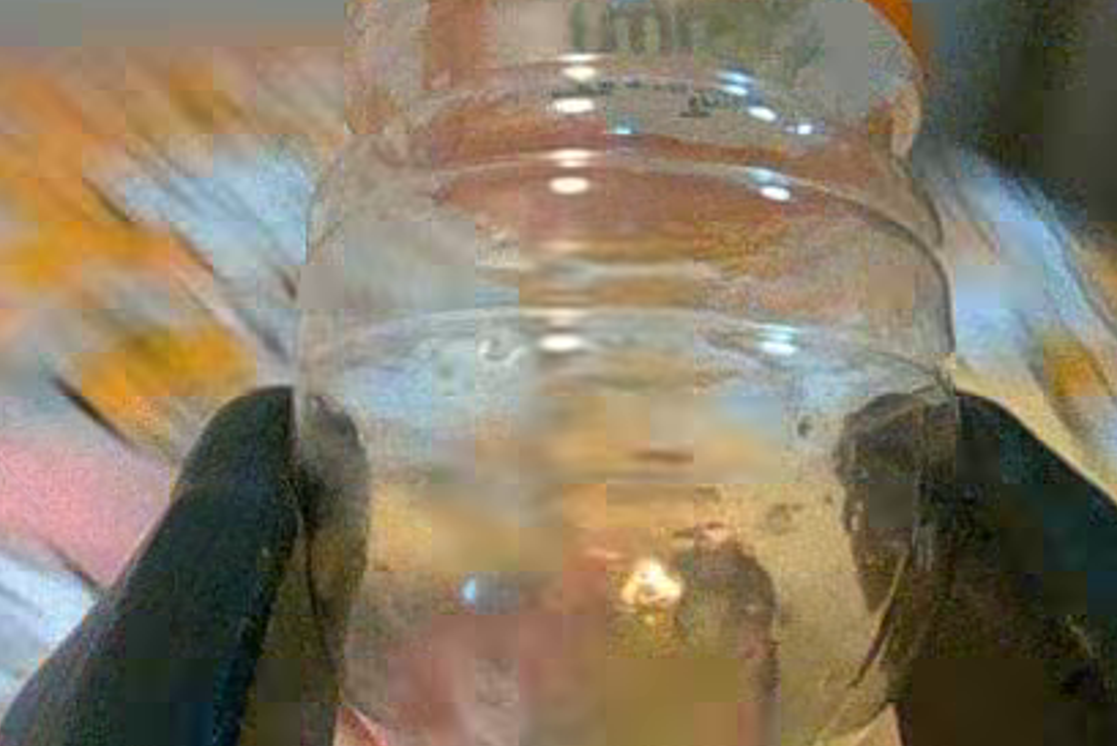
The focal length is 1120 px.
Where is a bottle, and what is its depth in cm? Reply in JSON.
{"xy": [624, 304], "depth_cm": 7.8}
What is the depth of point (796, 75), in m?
0.082
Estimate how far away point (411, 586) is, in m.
0.081
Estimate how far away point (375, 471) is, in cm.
8.2
